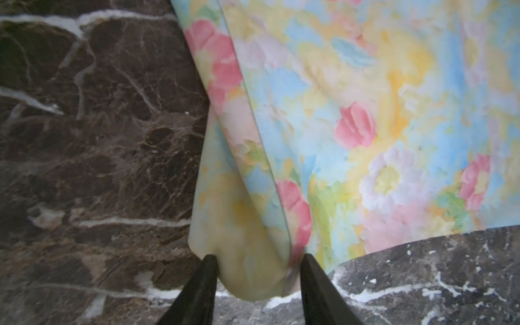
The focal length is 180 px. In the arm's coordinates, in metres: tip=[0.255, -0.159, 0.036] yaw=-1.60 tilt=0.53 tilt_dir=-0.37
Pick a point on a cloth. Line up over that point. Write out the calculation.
Cloth: at (361, 150)
Where the gripper would land: (256, 267)
Gap right in the image ~ 0.074 m
Gap up in the image ~ 0.059 m
Image right, in the arm's axes = (cos(yaw), sin(yaw)) = (cos(-1.60), sin(-1.60)) = (-0.029, -1.000)
Image up, in the arm's axes = (-sin(yaw), cos(yaw)) = (1.000, -0.029)
Move = gap right * image right + gap up * image up = 0.074 * (-0.029, -1.000) + 0.059 * (1.000, -0.029) = (0.057, -0.076) m
Goal = tip + move = (0.255, -0.159) + (0.057, -0.076) = (0.312, -0.235) m
Distance to move = sqrt(0.057**2 + (-0.076)**2) = 0.095 m
Lined up before the move (within 0.02 m)? 0.095 >= 0.02, so no
